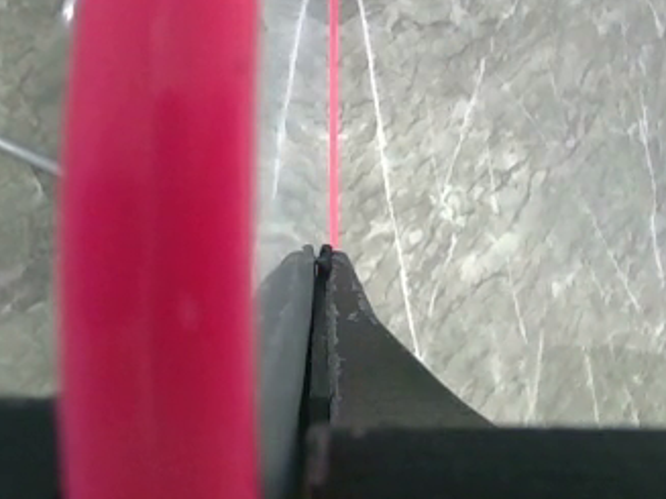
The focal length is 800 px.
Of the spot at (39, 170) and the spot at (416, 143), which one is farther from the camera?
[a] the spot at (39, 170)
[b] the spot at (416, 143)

[b] the spot at (416, 143)

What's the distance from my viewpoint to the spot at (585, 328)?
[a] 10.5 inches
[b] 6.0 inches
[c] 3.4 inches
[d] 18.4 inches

[d] 18.4 inches

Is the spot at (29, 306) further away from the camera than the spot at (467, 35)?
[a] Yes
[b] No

[b] No

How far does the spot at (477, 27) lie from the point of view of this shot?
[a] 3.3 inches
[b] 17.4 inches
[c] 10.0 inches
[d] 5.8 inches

[b] 17.4 inches

